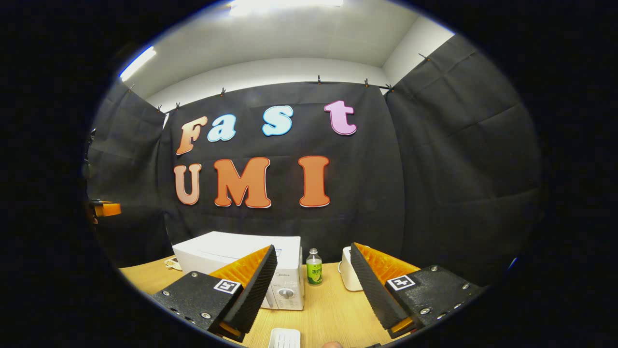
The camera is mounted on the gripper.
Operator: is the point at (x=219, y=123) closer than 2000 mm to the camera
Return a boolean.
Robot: true
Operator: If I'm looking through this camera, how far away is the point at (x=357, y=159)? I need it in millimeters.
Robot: 906
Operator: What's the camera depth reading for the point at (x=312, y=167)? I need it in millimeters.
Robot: 876
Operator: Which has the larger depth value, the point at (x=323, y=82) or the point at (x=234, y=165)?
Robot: point at (x=323, y=82)
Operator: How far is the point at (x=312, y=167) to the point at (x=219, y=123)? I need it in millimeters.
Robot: 758
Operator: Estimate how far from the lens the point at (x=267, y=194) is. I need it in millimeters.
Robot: 855
